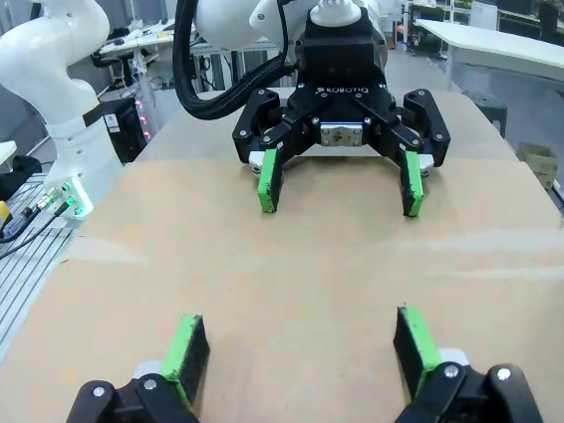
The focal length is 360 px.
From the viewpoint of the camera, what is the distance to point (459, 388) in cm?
8.7

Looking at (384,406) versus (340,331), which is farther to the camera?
(340,331)

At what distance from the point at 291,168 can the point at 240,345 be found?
0.161m

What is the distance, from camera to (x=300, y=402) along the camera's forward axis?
0.120 meters

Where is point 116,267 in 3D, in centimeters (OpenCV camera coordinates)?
(-9.3, 3.1, 18.5)

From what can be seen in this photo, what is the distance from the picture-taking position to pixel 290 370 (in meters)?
0.132

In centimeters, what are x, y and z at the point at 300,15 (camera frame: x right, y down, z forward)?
(1.5, -16.3, 26.8)

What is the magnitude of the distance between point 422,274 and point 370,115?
12.6 centimetres

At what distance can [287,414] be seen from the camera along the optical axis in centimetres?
11.7

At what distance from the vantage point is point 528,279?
15.3 centimetres

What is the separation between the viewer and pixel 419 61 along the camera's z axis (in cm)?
377.1

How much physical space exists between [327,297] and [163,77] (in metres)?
2.287

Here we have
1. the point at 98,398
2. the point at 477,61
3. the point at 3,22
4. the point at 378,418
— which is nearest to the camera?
the point at 98,398

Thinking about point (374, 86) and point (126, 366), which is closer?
point (126, 366)

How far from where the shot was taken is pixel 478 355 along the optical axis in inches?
4.98

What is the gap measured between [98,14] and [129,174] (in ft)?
1.438

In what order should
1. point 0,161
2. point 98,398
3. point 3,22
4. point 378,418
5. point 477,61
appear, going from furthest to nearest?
point 3,22
point 477,61
point 0,161
point 378,418
point 98,398

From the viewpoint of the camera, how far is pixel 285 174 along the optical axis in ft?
0.880

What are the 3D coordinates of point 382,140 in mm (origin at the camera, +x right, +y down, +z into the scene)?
(72, -51, 250)

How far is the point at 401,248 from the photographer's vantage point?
0.202 m

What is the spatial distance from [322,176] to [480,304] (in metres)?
0.150

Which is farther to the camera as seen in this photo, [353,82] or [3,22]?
[3,22]

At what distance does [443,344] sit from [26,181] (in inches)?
40.34
